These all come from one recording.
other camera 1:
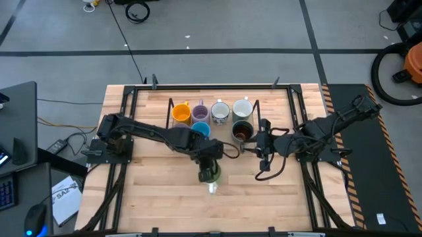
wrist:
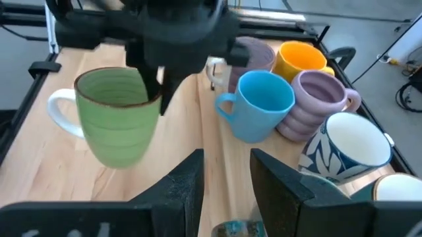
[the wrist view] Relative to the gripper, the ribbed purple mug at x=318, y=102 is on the right.
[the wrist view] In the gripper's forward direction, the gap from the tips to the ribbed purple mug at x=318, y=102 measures 202 millimetres.
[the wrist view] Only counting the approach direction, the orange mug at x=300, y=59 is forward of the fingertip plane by 333 millimetres.
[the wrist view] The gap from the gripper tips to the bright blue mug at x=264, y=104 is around 273 millimetres.
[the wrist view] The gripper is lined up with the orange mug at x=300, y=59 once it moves 166 millimetres to the right and 21 millimetres up.
